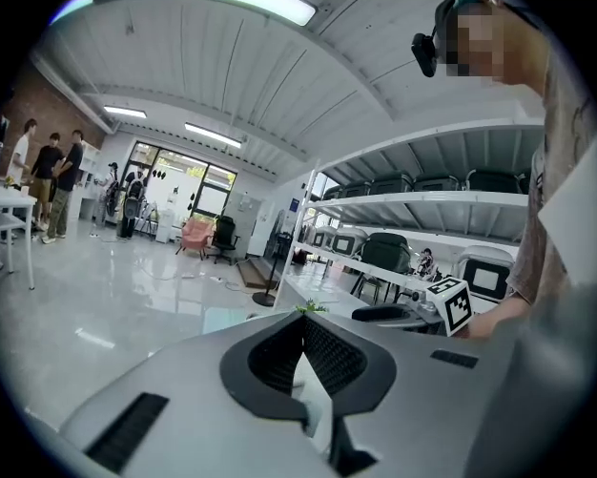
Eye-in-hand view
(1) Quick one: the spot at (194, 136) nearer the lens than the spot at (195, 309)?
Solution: No
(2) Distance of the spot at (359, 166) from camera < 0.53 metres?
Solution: No
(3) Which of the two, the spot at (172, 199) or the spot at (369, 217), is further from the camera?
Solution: the spot at (172, 199)
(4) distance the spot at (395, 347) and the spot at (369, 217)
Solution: Estimated: 1.38 metres.
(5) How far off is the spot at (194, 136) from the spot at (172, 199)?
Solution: About 1.80 metres, straight-line.
